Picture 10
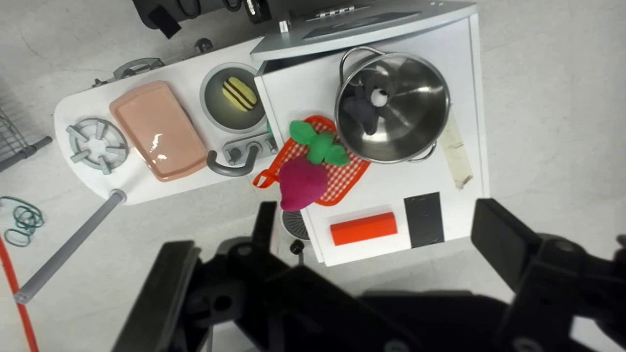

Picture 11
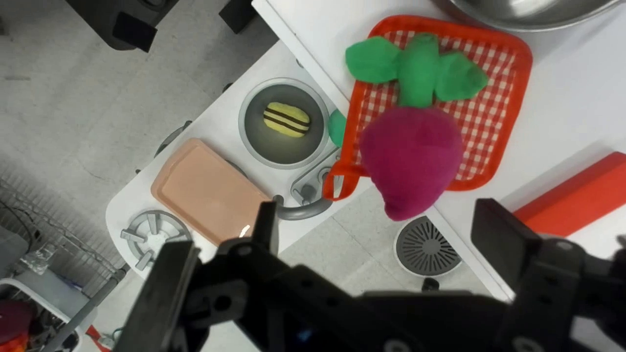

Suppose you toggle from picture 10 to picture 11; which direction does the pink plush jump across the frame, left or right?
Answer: right
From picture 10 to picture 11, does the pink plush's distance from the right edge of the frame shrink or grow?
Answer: shrink
